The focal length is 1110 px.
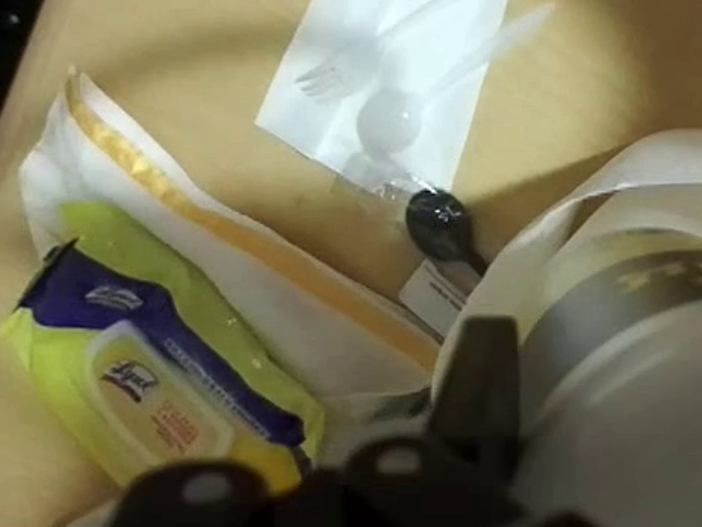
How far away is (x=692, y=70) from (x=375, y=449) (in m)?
0.522

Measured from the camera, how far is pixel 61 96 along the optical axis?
70.9 cm

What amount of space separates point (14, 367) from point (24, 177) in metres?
0.139

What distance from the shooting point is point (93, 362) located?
71.2cm

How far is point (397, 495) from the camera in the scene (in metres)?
0.113

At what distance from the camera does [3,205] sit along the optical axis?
75.3 cm

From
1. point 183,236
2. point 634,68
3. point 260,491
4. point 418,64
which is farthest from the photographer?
point 183,236

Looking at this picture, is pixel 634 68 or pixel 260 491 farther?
pixel 634 68

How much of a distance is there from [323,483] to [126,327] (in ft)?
1.919

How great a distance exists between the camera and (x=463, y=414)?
5.09 inches

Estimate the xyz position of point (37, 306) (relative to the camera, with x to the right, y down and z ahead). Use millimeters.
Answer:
(-182, 26, 714)

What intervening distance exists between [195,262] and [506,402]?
56.6 cm

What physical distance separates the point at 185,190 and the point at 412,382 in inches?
7.04

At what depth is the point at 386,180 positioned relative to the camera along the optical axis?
668 mm

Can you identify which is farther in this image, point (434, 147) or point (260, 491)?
point (434, 147)

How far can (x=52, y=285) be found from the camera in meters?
0.703

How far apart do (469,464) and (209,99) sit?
591 millimetres

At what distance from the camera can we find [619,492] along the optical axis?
130 millimetres

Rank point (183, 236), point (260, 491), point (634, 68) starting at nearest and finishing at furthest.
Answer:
point (260, 491) < point (634, 68) < point (183, 236)

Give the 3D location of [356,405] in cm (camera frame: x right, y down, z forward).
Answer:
(0.5, 8.4, 67.4)

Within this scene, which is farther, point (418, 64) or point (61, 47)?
point (61, 47)

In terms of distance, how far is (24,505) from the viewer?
803 mm

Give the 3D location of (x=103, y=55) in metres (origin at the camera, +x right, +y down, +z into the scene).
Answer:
(-0.145, -0.126, 0.712)
